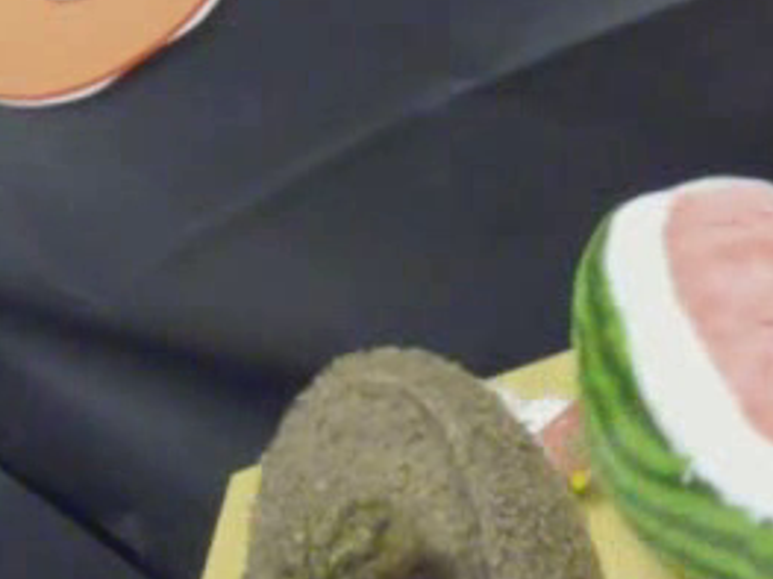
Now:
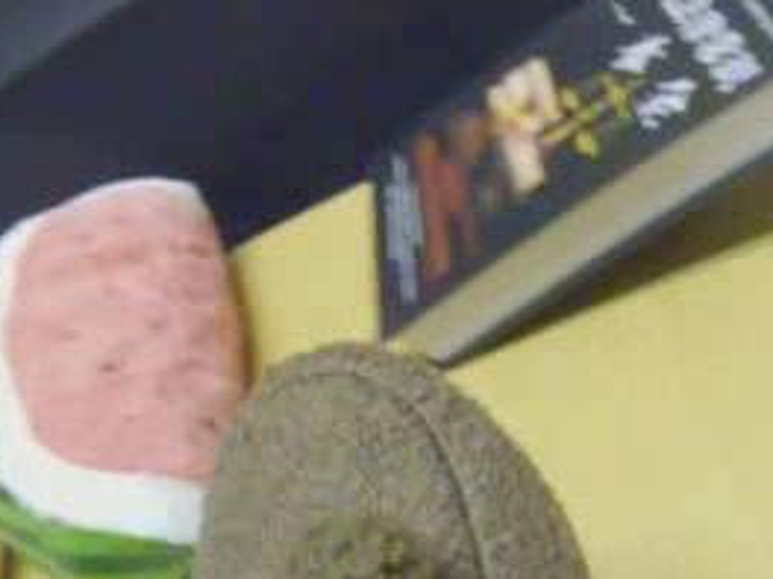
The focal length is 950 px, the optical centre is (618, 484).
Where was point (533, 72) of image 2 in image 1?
out of view
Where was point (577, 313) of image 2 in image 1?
out of view
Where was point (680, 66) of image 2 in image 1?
out of view
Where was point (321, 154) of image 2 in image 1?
out of view
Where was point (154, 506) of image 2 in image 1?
out of view
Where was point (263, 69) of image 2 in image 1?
out of view
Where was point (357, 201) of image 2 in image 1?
out of view
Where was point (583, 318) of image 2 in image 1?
out of view
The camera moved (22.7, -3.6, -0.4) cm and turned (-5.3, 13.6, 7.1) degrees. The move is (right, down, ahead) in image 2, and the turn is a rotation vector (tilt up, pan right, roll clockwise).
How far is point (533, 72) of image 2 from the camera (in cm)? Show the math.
Same point in image 1: out of view, so can't triangulate
Estimated depth: about 46.7 cm
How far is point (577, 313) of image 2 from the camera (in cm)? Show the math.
Same point in image 1: out of view, so can't triangulate
Estimated depth: about 47.1 cm
